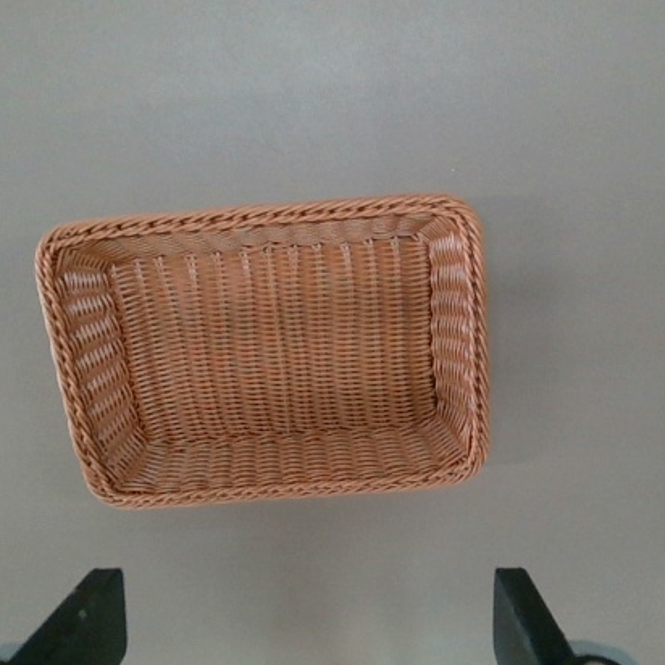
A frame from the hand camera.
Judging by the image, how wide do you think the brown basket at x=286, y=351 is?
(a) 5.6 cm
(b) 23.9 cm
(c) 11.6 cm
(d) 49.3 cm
(b) 23.9 cm
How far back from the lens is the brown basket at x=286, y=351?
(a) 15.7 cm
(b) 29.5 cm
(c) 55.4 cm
(c) 55.4 cm
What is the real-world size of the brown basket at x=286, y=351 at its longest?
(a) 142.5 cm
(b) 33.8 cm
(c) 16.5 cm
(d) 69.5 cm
(b) 33.8 cm
